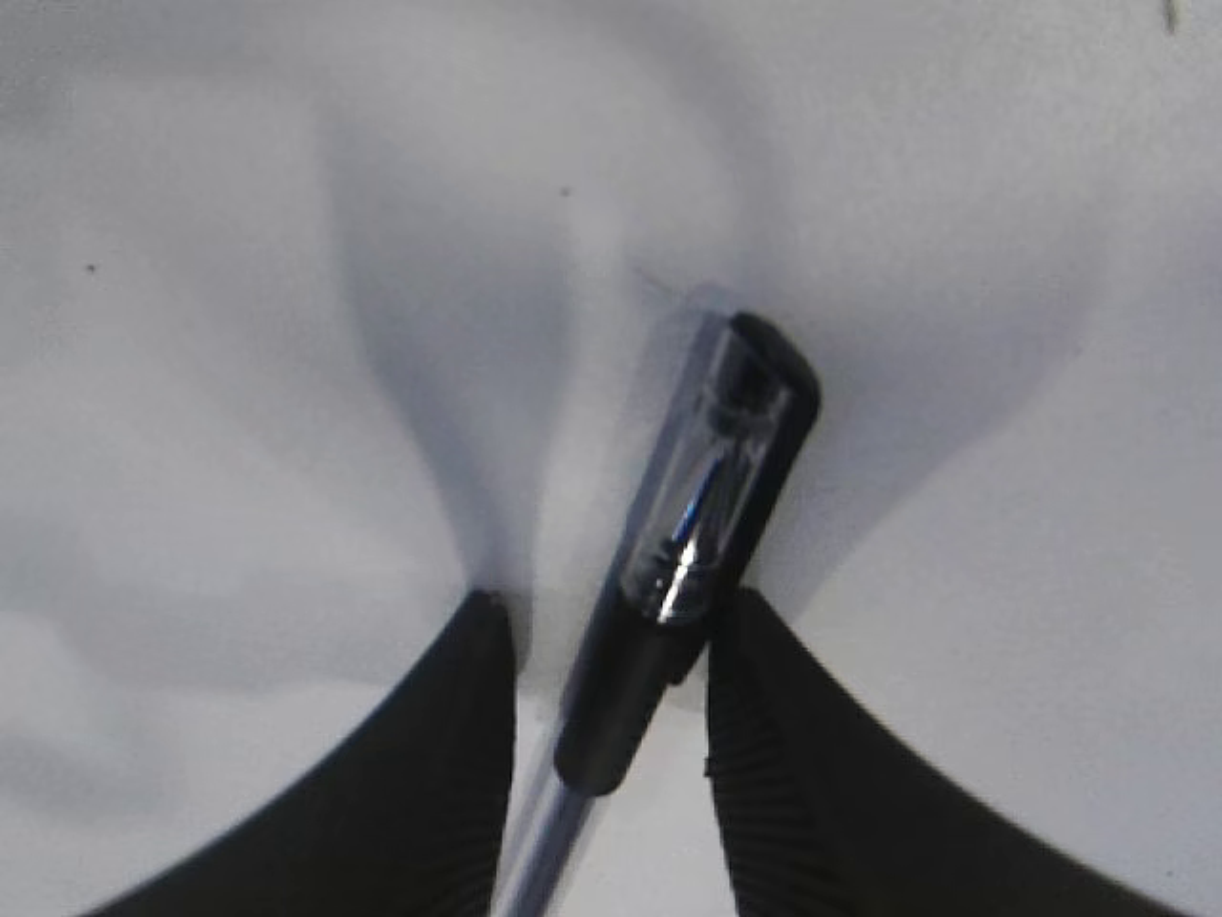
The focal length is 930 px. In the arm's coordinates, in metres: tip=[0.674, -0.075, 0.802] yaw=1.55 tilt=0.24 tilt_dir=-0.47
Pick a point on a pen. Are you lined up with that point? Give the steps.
Pen: at (676, 574)
Where the gripper would land: (605, 620)
Offset right in the image ≈ 0.008 m
Offset up in the image ≈ 0.014 m
Image right, in the arm's axes = (cos(yaw), sin(yaw)) = (cos(1.55), sin(1.55)) = (0.021, 1.000)
Image up, in the arm's axes = (-sin(yaw), cos(yaw)) = (-1.000, 0.021)
Move = offset right × image right + offset up × image up = 0.008 × (0.021, 1.000) + 0.014 × (-1.000, 0.021) = (-0.014, 0.008) m
New position = tip + move = (0.674, -0.075) + (-0.014, 0.008) = (0.660, -0.067) m
Distance to move = √((-0.014)² + 0.008²) = 0.016 m
Lined up (within 0.02 m)? 0.016 < 0.02, so yes
